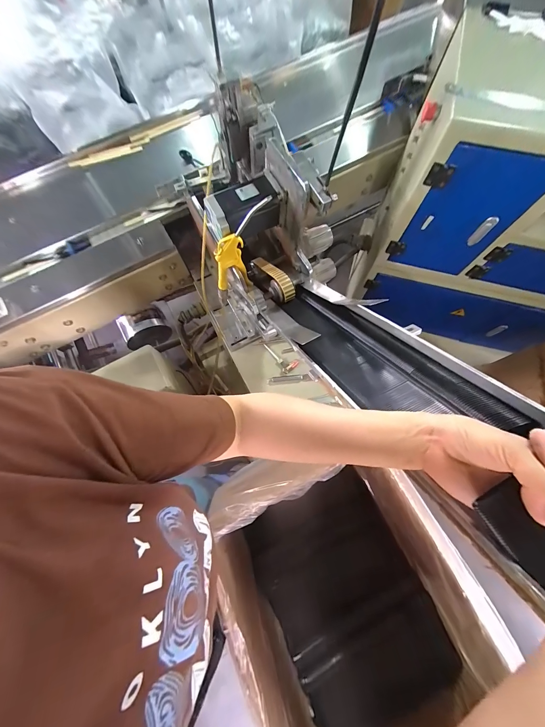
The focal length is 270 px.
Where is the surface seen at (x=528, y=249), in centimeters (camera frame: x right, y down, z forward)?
(66.9, -29.7, 71.1)

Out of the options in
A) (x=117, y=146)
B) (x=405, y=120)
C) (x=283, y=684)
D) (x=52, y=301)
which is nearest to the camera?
(x=283, y=684)

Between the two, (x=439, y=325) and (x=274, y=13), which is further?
(x=274, y=13)

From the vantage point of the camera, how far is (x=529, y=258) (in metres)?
0.73

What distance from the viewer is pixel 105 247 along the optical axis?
750mm

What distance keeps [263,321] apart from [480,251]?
641 millimetres

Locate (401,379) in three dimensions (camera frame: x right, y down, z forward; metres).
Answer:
(0.181, 0.022, 0.381)

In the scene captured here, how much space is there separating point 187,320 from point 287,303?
1.572 feet

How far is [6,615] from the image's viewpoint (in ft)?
0.45

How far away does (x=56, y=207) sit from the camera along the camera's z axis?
35.73 inches

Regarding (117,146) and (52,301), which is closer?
(52,301)

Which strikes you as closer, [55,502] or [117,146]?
[55,502]

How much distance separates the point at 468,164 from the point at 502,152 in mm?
55

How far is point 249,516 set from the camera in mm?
468

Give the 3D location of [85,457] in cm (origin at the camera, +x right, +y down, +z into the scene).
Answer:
(-12.7, 6.4, 18.6)

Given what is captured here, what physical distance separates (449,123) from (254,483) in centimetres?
79.1

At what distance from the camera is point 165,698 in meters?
0.19

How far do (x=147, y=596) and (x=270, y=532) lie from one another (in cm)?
52.5

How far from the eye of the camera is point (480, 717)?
0.517ft

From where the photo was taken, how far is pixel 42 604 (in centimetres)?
14.8

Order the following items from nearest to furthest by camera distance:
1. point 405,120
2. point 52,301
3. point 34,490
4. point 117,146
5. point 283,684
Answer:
point 34,490
point 283,684
point 52,301
point 117,146
point 405,120

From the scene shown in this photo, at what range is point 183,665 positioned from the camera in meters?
0.22

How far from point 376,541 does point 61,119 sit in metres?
2.06
